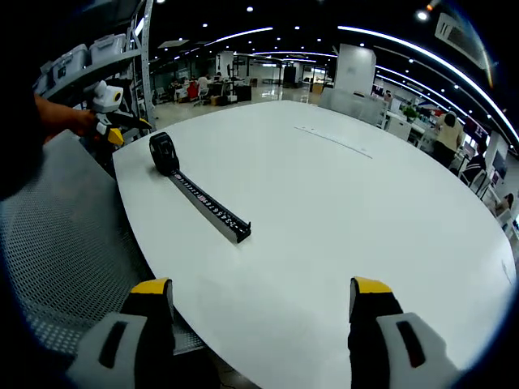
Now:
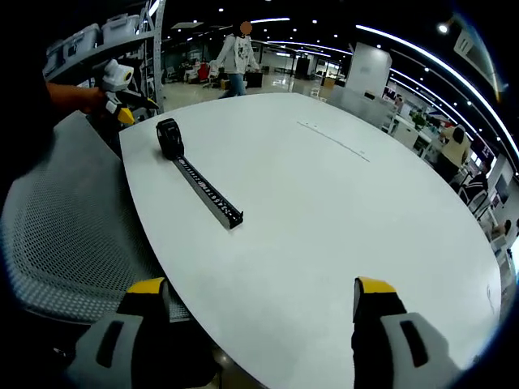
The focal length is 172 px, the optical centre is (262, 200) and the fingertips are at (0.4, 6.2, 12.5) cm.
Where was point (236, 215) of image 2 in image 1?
[242, 228]
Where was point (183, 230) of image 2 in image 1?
[185, 249]
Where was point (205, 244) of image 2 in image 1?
[211, 262]
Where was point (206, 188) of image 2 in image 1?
[206, 201]
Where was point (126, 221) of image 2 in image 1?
[126, 248]
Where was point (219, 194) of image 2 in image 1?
[221, 206]
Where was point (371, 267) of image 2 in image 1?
[382, 264]
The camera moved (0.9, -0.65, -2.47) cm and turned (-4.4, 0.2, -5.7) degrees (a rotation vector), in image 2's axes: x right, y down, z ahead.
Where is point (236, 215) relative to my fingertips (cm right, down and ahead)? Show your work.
Same point in image 1: (242, 228)
Lens distortion: small
Without the rotation = (242, 228) rotated by (4.4, -0.2, 5.7) degrees = (240, 212)
Parallax in x = 240 - 236 = 4 px, too small to triangulate
Depth ≈ 25.1 cm
Right of the camera ≈ -3.9 cm
Down from the camera ≈ 2.3 cm
Offset = (right, down, depth) - fingertips = (-3.9, 2.3, 25.1) - (0.4, 6.2, 12.5) = (-4.3, -3.9, 12.6) cm
Between the fingers? no
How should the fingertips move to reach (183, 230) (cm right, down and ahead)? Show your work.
Same point in image 1: (185, 249)
Lens distortion: small
Without the rotation = (185, 249) rotated by (4.4, -0.2, 5.7) degrees = (182, 227)
Parallax in y = 227 - 230 = -3 px, too small to triangulate
Depth ≈ 23.6 cm
Right of the camera ≈ -11.8 cm
Down from the camera ≈ 4.6 cm
Offset = (right, down, depth) - fingertips = (-11.8, 4.6, 23.6) - (0.4, 6.2, 12.5) = (-12.2, -1.6, 11.1) cm
Between the fingers? no
